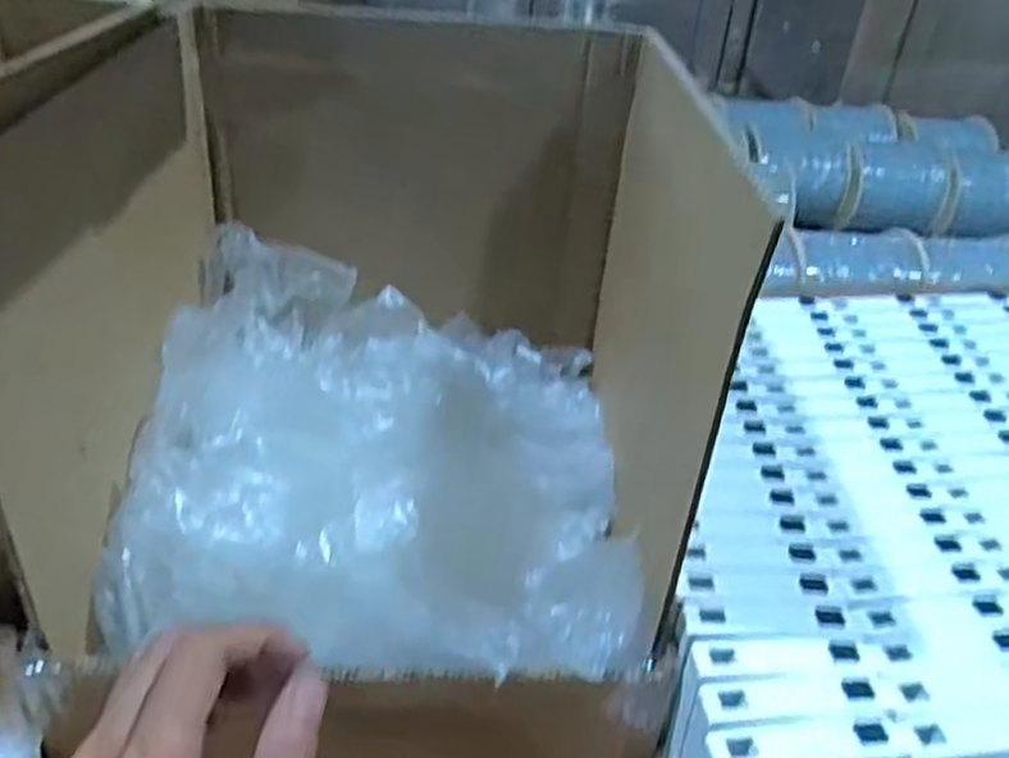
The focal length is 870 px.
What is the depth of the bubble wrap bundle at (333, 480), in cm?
51.8
